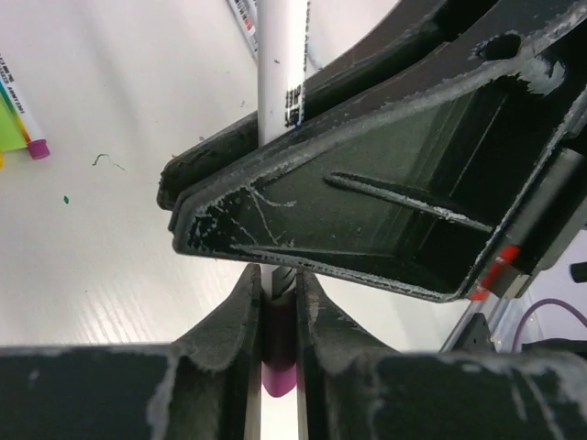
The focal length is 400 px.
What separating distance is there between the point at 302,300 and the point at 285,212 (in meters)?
0.03

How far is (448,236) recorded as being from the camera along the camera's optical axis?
11.0 cm

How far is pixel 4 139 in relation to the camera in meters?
0.18

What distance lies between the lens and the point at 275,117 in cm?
8.6

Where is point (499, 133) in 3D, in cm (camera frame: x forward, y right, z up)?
(10.2, 5.3, 2.2)

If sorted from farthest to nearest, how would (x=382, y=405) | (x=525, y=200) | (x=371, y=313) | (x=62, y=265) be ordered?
(x=371, y=313) → (x=62, y=265) → (x=525, y=200) → (x=382, y=405)

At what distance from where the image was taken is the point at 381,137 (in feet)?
0.30

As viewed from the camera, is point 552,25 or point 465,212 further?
point 465,212

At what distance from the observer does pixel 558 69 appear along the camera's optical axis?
0.295 ft

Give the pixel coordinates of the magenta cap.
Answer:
(280, 374)

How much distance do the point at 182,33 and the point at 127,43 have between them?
0.04 m

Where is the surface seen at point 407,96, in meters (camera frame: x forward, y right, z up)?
(0.084, 0.024, 0.026)

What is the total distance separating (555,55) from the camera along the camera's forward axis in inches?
3.59

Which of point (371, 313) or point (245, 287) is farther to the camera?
point (371, 313)

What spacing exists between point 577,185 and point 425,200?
39 millimetres

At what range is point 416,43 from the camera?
10.3 centimetres

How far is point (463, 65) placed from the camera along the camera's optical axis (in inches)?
3.34

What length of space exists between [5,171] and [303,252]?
0.18 m
